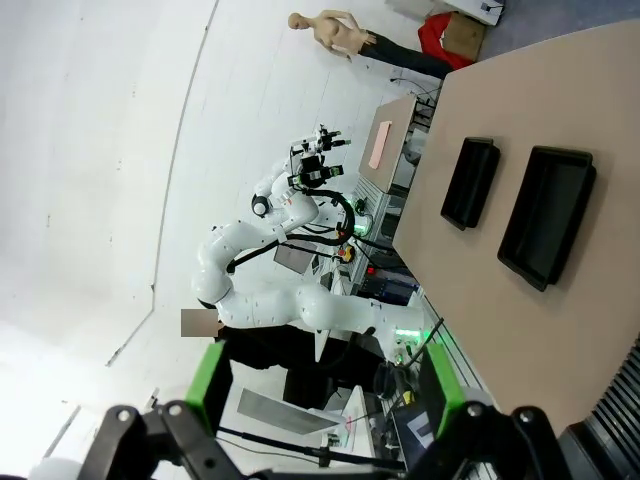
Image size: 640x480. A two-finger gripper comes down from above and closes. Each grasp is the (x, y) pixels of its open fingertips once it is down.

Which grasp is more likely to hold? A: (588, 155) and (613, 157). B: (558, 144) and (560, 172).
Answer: B

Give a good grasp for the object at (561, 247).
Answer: [[560, 172], [568, 144]]

